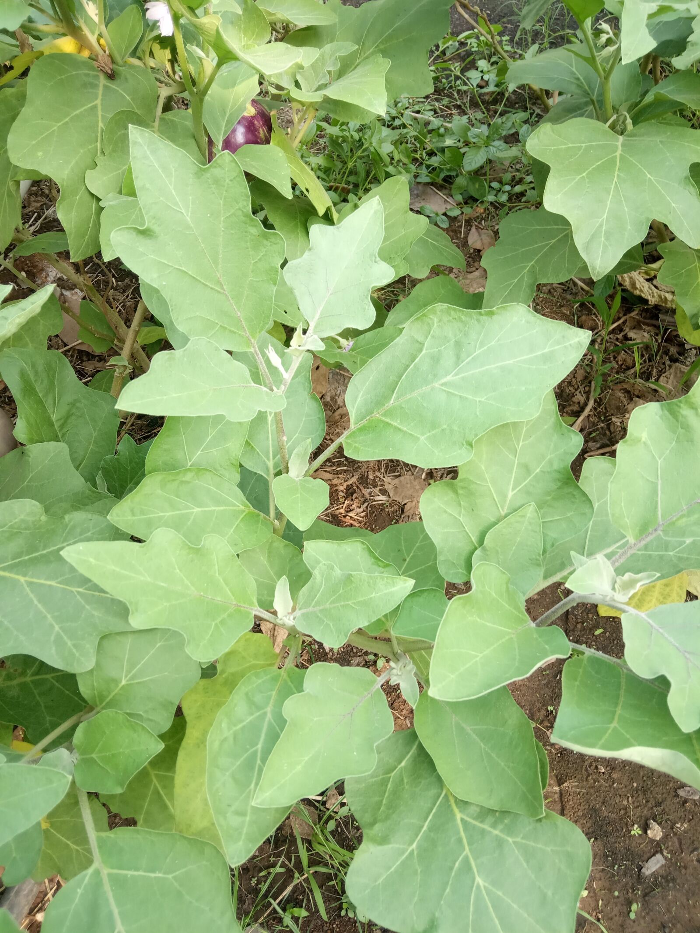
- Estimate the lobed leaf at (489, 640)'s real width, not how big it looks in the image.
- 3.0 inches.
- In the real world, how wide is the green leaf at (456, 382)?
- 3.4 inches.
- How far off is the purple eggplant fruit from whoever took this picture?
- 30.6 inches.
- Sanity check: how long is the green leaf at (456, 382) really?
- 6.8 inches.
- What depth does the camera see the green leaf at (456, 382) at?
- 22.6 inches.
